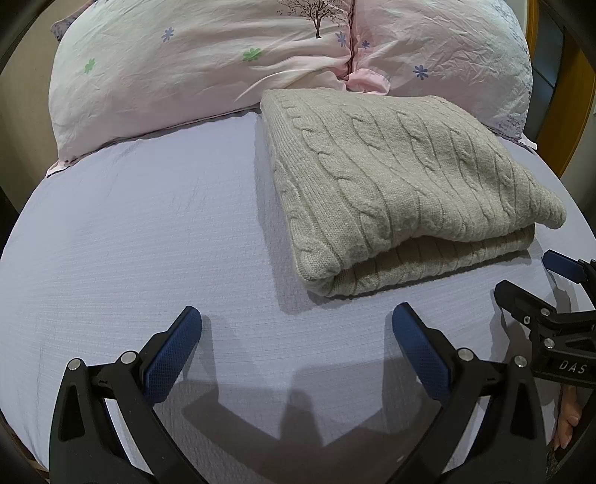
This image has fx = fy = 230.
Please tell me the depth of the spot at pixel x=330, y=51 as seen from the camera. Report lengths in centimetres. 22.1
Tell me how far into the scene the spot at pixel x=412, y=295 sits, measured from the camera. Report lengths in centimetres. 11.6
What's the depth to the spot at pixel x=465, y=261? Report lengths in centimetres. 11.6
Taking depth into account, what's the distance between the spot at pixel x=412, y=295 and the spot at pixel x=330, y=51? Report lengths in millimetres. 304
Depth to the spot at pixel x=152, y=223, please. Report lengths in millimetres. 152
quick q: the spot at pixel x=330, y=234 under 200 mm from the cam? Yes
